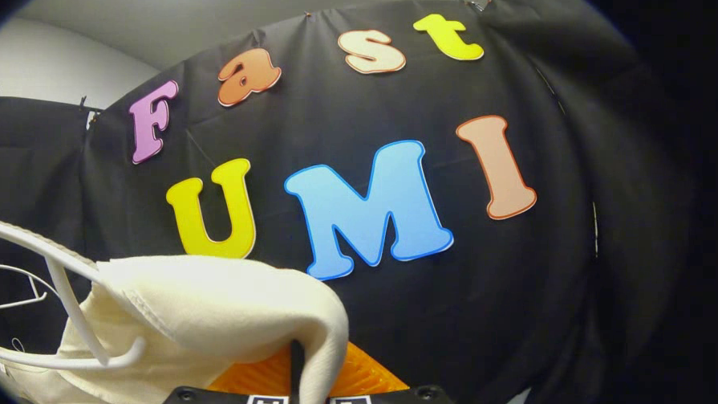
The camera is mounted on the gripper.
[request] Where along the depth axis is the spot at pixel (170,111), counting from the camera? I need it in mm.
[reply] 653 millimeters or so.
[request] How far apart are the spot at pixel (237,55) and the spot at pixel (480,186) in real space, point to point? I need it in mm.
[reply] Roughly 869 millimeters.
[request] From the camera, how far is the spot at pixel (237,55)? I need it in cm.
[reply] Its depth is about 66.6 centimeters.
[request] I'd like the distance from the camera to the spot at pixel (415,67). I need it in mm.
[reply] 635 millimeters from the camera.
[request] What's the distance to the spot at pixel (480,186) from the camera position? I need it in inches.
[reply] Estimated at 23.1 inches.
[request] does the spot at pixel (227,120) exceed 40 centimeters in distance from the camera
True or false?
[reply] True.
